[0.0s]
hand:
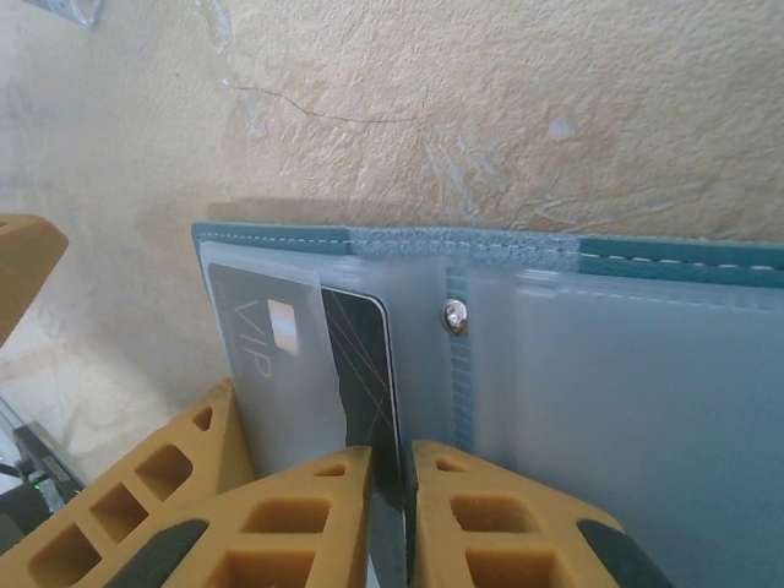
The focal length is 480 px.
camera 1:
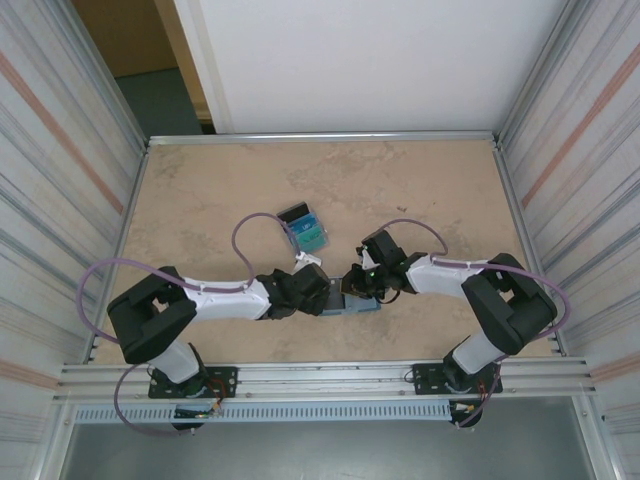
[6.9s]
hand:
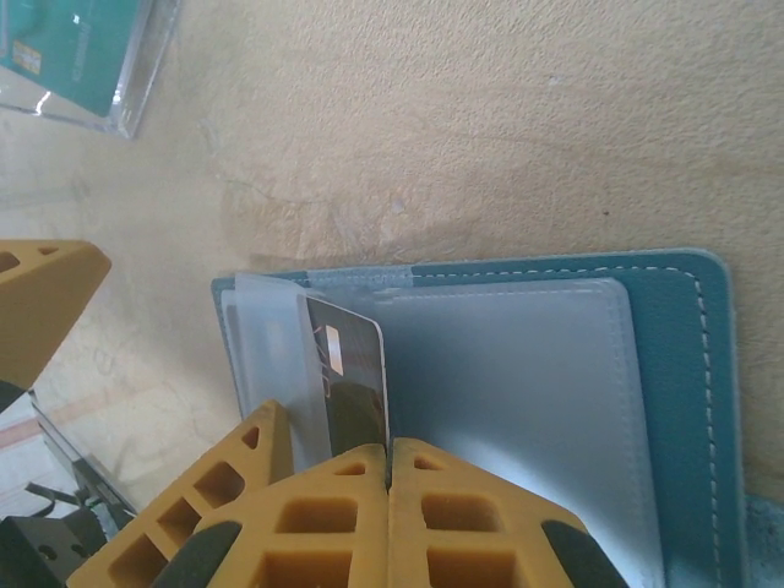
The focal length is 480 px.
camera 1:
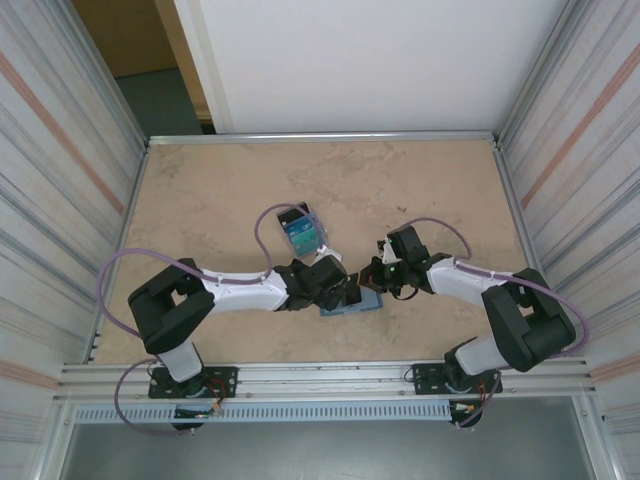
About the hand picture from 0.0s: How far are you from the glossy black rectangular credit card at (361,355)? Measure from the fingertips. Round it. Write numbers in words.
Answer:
two centimetres
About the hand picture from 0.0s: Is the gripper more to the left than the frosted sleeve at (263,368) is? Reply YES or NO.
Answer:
NO
